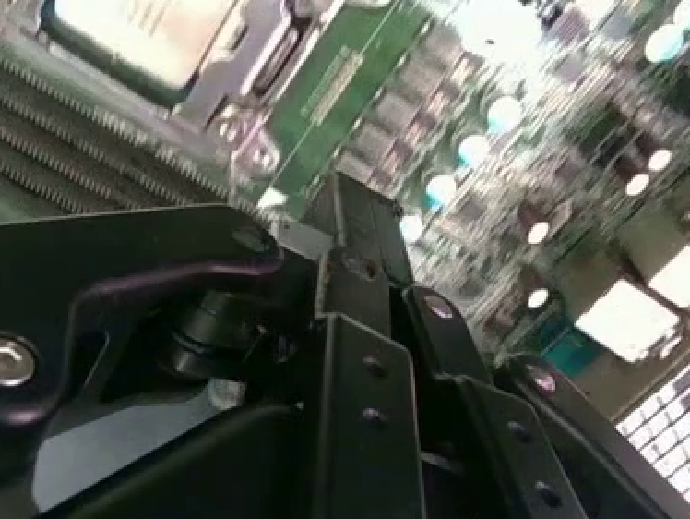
depth offset the surface at column 628, row 405 relative to the surface at column 203, row 458: 12.9 centimeters
distance between the surface at column 382, row 93 and the surface at column 203, row 458: 13.8 centimeters
estimated depth of the surface at column 382, row 93: 19.6 centimeters
direct distance the surface at column 416, row 239–the surface at column 628, row 405: 7.4 centimeters
est. distance the surface at column 661, row 39 to the surface at column 2, row 106: 17.6 centimeters
depth of the surface at column 238, row 231: 11.4 centimeters
the surface at column 661, row 39 range from camera: 18.2 centimeters
